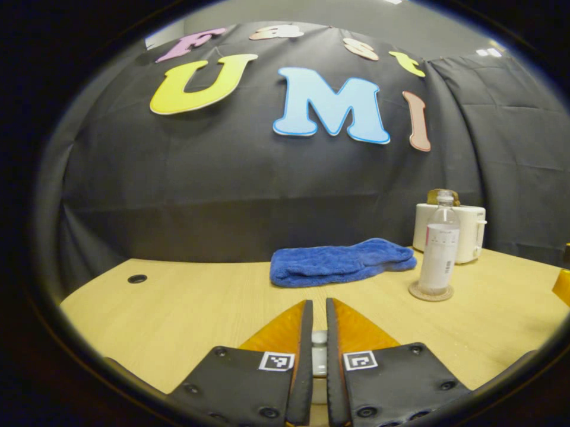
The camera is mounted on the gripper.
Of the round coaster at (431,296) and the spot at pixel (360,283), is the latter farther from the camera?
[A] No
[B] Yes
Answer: B
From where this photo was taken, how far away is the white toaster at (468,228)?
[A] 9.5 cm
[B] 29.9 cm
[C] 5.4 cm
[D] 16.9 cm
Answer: B
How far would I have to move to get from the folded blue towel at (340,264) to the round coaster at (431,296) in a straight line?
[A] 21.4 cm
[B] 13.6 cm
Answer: A
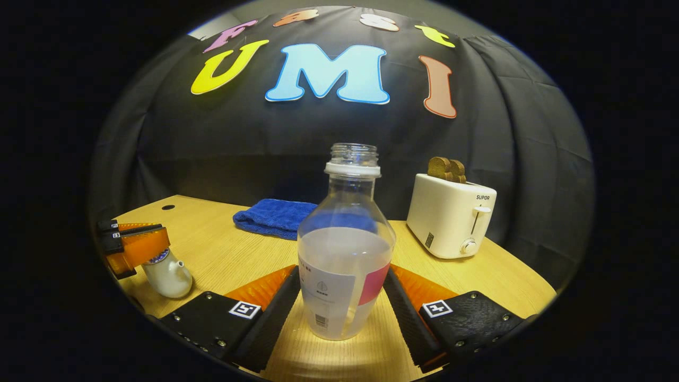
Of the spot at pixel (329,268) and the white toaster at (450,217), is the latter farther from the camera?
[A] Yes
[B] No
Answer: A
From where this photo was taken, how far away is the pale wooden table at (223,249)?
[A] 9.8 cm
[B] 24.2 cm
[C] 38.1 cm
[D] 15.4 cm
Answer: B
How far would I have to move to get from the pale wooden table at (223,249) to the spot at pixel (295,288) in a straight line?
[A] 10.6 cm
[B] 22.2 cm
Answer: B
